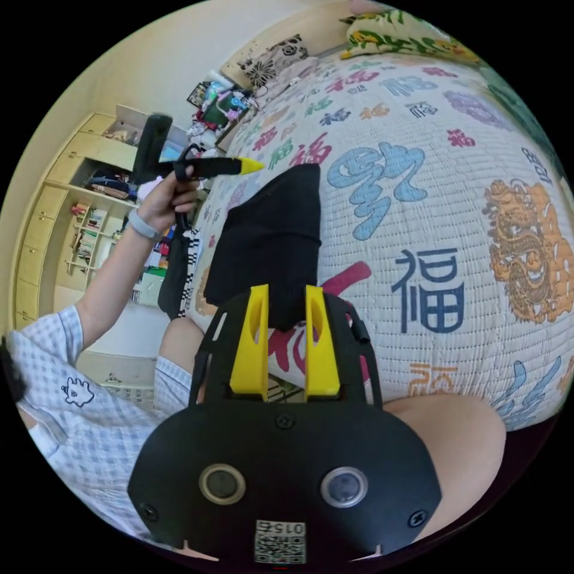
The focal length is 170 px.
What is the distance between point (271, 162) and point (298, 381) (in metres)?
0.555

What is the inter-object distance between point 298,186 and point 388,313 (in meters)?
0.237

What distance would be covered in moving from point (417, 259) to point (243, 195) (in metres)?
0.513

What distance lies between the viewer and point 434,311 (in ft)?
0.443

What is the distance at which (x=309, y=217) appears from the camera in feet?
0.798

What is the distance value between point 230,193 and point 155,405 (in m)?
0.763

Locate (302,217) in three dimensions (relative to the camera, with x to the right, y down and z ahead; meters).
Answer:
(0.021, -0.113, 0.243)

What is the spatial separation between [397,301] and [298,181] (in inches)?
9.60

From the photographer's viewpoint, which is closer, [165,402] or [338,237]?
[338,237]

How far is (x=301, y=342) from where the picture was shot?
0.244m

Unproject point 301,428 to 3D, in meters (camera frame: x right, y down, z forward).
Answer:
(0.004, 0.043, 0.042)

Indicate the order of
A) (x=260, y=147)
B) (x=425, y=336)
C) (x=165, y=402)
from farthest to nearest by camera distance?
1. (x=260, y=147)
2. (x=165, y=402)
3. (x=425, y=336)

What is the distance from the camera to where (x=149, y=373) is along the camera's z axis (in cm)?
184.2

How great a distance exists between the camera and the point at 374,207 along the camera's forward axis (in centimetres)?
19.5

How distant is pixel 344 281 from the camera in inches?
8.38

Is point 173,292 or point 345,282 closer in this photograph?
point 345,282

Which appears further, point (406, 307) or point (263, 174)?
point (263, 174)

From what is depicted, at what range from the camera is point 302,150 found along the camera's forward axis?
0.324m

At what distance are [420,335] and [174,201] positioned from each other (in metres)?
0.387

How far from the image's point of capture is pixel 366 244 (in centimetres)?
19.8

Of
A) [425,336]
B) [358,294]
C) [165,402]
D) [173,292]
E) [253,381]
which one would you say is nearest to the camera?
[253,381]

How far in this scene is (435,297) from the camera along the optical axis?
5.37 inches

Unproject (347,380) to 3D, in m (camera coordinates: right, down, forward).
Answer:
(0.024, 0.037, 0.062)
